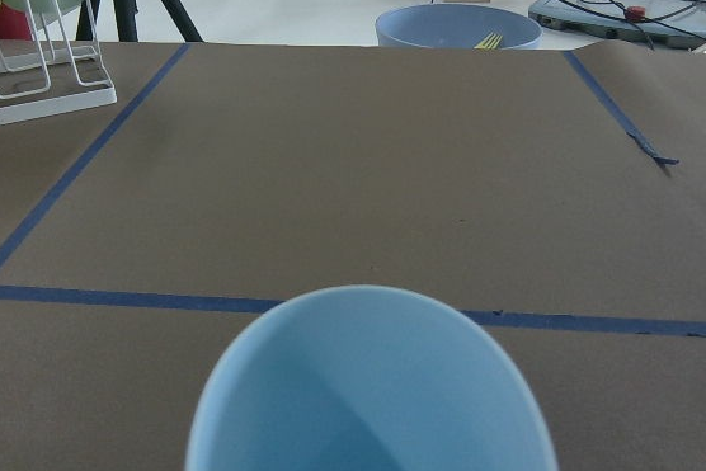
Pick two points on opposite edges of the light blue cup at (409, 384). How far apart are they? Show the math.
Physical size ≈ 8.0 cm
Opposite edges: (207, 384), (526, 384)
Size in the image = 526 - 207 = 319 px
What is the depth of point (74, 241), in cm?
34.1
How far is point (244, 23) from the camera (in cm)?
105.8
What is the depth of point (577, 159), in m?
0.419
